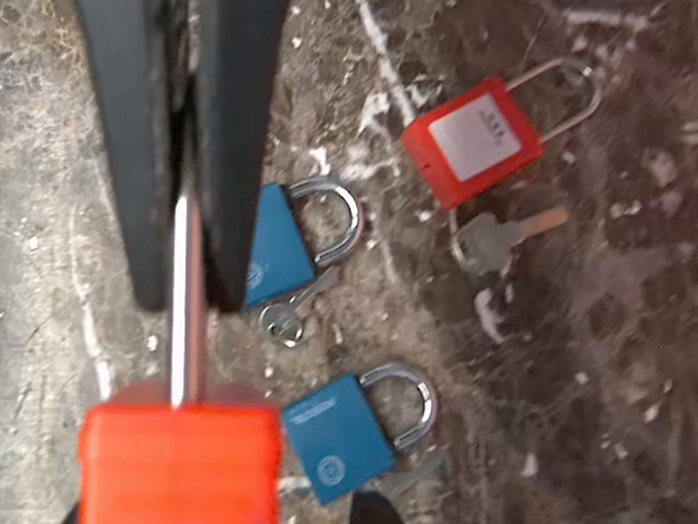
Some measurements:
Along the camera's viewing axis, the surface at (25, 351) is 25.9 centimeters out.
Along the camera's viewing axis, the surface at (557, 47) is 30.9 centimeters out.
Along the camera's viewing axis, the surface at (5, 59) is 27.2 centimeters out.
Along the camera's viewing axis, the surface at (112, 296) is 26.8 centimeters out.
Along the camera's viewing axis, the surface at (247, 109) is 6.6 centimeters out.
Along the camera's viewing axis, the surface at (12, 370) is 25.8 centimeters out.
